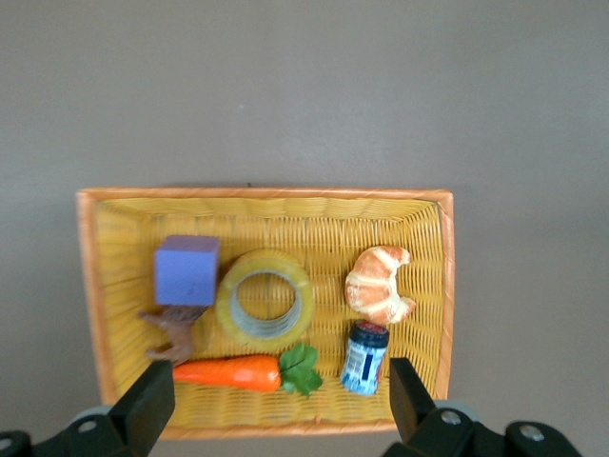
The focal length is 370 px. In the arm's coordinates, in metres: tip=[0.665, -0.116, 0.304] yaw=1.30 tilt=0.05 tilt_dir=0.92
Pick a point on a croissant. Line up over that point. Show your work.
Croissant: at (371, 289)
Where the gripper would land: (284, 246)
Gap right in the image ≈ 0.098 m
Gap up in the image ≈ -0.044 m
Image right, in the arm's axes = (cos(yaw), sin(yaw)) = (cos(1.30), sin(1.30)) = (0.267, 0.964)
Image up, in the arm's axes = (-sin(yaw), cos(yaw)) = (-0.964, 0.267)
Move = gap right × image right + gap up × image up = 0.098 × (0.267, 0.964) + (-0.044) × (-0.964, 0.267) = (0.069, 0.083) m
New position = tip + move = (0.665, -0.116) + (0.069, 0.083) = (0.734, -0.033) m
Length of the move = √(0.069² + 0.083²) = 0.108 m
Lined up before the move (within 0.02 m)? 0.108 ≥ 0.02, so no
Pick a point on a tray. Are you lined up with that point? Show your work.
Tray: at (324, 226)
Where the gripper would land: (284, 246)
Gap right in the image ≈ 0.049 m
Gap up in the image ≈ 0.025 m
Image right, in the arm's axes = (cos(yaw), sin(yaw)) = (cos(1.30), sin(1.30)) = (0.267, 0.964)
Image up, in the arm's axes = (-sin(yaw), cos(yaw)) = (-0.964, 0.267)
Move = gap right × image right + gap up × image up = 0.049 × (0.267, 0.964) + 0.025 × (-0.964, 0.267) = (-0.011, 0.054) m
New position = tip + move = (0.665, -0.116) + (-0.011, 0.054) = (0.654, -0.062) m
Length of the move = √((-0.011)² + 0.054²) = 0.055 m
Lined up (within 0.02 m)? 0.055 ≥ 0.02, so no
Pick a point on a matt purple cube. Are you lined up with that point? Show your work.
Matt purple cube: at (185, 259)
Where the gripper would land: (284, 246)
Gap right in the image ≈ -0.104 m
Gap up in the image ≈ 0.001 m
Image right, in the arm's axes = (cos(yaw), sin(yaw)) = (cos(1.30), sin(1.30)) = (0.267, 0.964)
Image up, in the arm's axes = (-sin(yaw), cos(yaw)) = (-0.964, 0.267)
Move = gap right × image right + gap up × image up = -0.104 × (0.267, 0.964) + 0.001 × (-0.964, 0.267) = (-0.029, -0.100) m
New position = tip + move = (0.665, -0.116) + (-0.029, -0.100) = (0.636, -0.216) m
Length of the move = √((-0.029)² + (-0.100)²) = 0.104 m
Lined up (within 0.02 m)? 0.104 ≥ 0.02, so no
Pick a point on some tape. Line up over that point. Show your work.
Tape: at (259, 333)
Where the gripper would land: (284, 246)
Gap right in the image ≈ -0.032 m
Gap up in the image ≈ -0.097 m
Image right, in the arm's axes = (cos(yaw), sin(yaw)) = (cos(1.30), sin(1.30)) = (0.267, 0.964)
Image up, in the arm's axes = (-sin(yaw), cos(yaw)) = (-0.964, 0.267)
Move = gap right × image right + gap up × image up = -0.032 × (0.267, 0.964) + (-0.097) × (-0.964, 0.267) = (0.085, -0.057) m
New position = tip + move = (0.665, -0.116) + (0.085, -0.057) = (0.750, -0.173) m
Length of the move = √(0.085² + (-0.057)²) = 0.102 m
Lined up before the move (within 0.02 m)? 0.102 ≥ 0.02, so no
